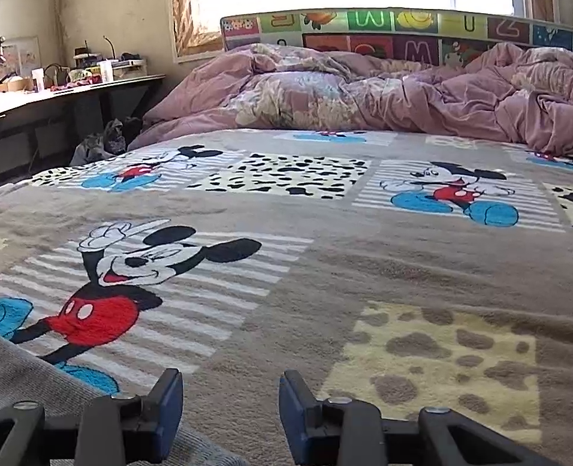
the Mickey Mouse blanket at <417, 259> z distance from camera: 17 inches
camera range to the crumpled pink duvet at <387, 92>: 50 inches
farther object (the spot at pixel <291, 197> | the spot at pixel <323, 348>): the spot at pixel <291, 197>
